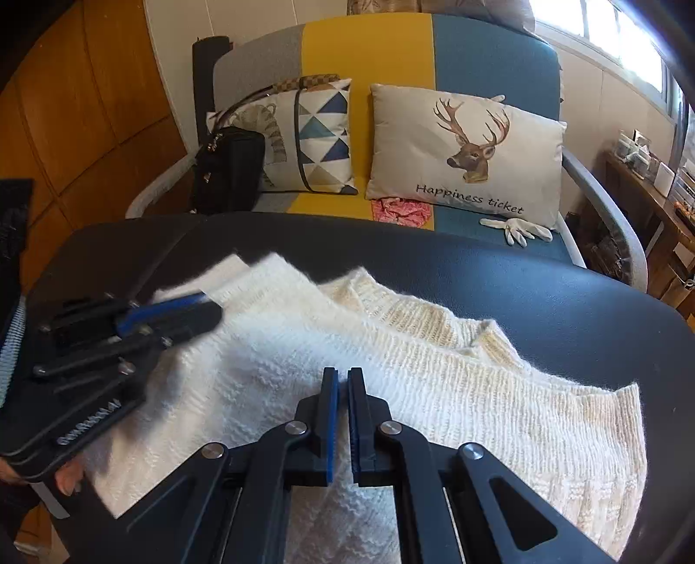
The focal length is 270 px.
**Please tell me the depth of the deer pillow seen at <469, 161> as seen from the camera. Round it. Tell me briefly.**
Measured from the camera, the deer pillow seen at <469, 161> is 50 cm away.

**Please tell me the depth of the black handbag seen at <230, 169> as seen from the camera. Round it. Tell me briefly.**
Measured from the camera, the black handbag seen at <230, 169> is 57 cm away.

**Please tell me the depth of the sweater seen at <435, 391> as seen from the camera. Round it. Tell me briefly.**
Measured from the camera, the sweater seen at <435, 391> is 15 cm away.

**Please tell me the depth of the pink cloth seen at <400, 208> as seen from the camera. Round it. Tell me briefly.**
Measured from the camera, the pink cloth seen at <400, 208> is 60 cm away.

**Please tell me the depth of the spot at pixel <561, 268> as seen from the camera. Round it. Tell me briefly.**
Measured from the camera, the spot at pixel <561, 268> is 23 cm away.

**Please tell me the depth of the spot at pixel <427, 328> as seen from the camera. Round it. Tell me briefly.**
Measured from the camera, the spot at pixel <427, 328> is 18 cm away.

